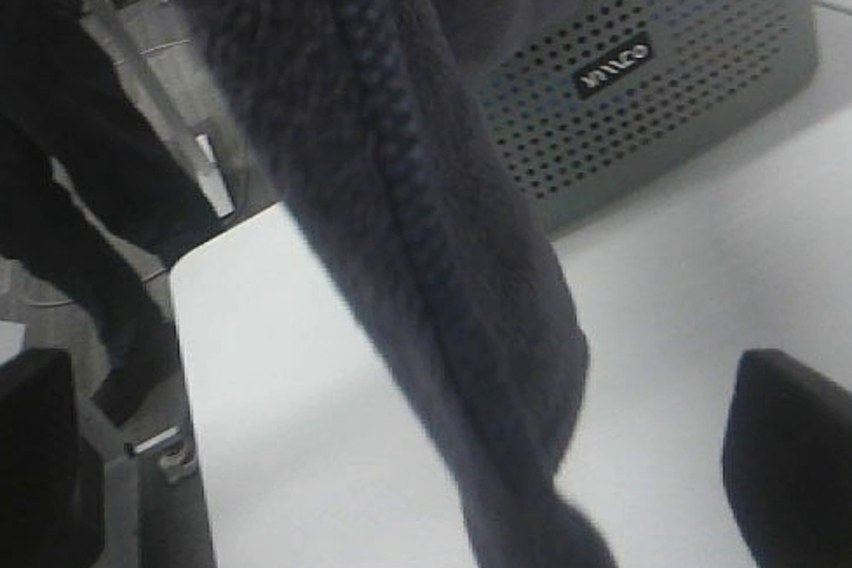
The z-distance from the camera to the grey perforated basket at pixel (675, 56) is 50 cm.
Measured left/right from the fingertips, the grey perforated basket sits 16 cm to the right.
